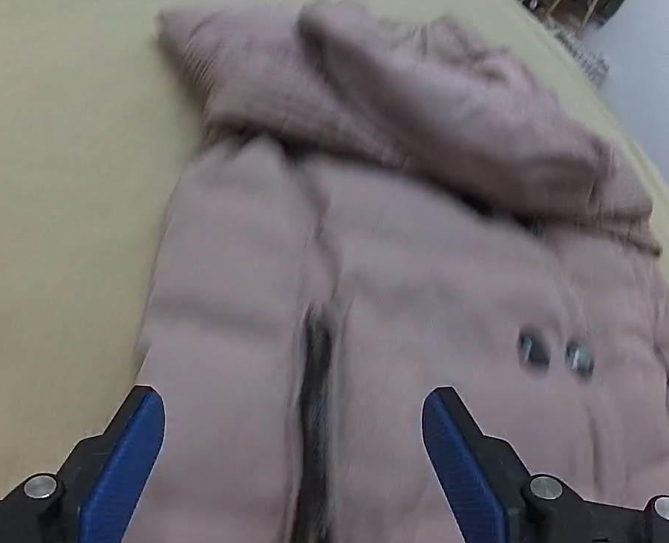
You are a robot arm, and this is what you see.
Can you estimate how far the spot at pixel (162, 358) is from the spot at pixel (42, 238)?
(a) 6 centimeters (b) 18 centimeters (c) 11 centimeters (d) 32 centimeters
(c) 11 centimeters
camera to the spot at pixel (42, 238) distance pls
(a) 104 centimeters (b) 22 centimeters (c) 48 centimeters
(b) 22 centimeters
What's the difference between how far the spot at pixel (539, 129) is and how far the spot at pixel (308, 463) is from the camera?
(a) 24 centimeters (b) 47 centimeters (c) 13 centimeters (d) 91 centimeters
(c) 13 centimeters
Camera-wise, the spot at pixel (228, 504) or the spot at pixel (0, 93), which is closer?
(a) the spot at pixel (0, 93) (b) the spot at pixel (228, 504)
(b) the spot at pixel (228, 504)
Would the spot at pixel (242, 512) be farther from the viewpoint than the spot at pixel (162, 358)?
(a) No (b) Yes
(a) No
What's the distance between the spot at pixel (0, 93) and the spot at pixel (228, 504)?
(a) 33 centimeters (b) 48 centimeters (c) 23 centimeters
(a) 33 centimeters
Please give distance of the spot at pixel (308, 463) from the spot at pixel (242, 512).
4 centimeters.
